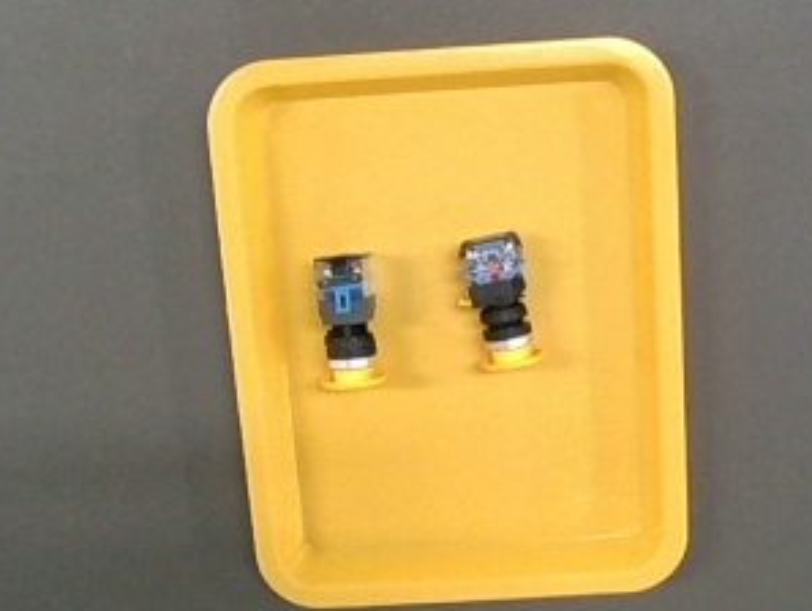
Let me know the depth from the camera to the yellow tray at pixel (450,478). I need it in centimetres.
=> ~66.8 centimetres
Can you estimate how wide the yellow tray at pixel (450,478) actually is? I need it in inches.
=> ~10.3 inches
